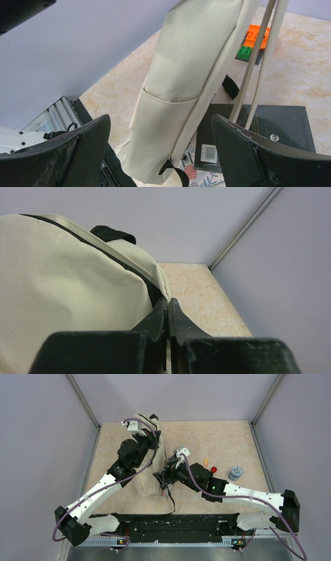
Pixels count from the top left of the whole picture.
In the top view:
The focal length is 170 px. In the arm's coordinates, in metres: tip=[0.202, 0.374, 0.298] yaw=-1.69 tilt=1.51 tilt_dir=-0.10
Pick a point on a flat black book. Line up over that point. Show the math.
Flat black book: at (281, 121)
Where the gripper would land: (163, 121)
Offset right in the picture ~ 0.185 m
Offset up in the picture ~ 0.089 m
Picture right, in the arm's axes = (cos(yaw), sin(yaw)) = (cos(-1.69), sin(-1.69)) = (-0.119, -0.993)
Picture up, in the arm's axes = (-sin(yaw), cos(yaw)) = (0.993, -0.119)
Move = offset right * picture right + offset up * picture up = 0.185 * (-0.119, -0.993) + 0.089 * (0.993, -0.119) = (0.066, -0.194) m
Target = tip + move = (0.202, 0.374) + (0.066, -0.194) = (0.268, 0.180) m
Distance to move = sqrt(0.066**2 + (-0.194)**2) = 0.205 m
Lined up before moving (within 0.02 m)? 0.205 >= 0.02, so no
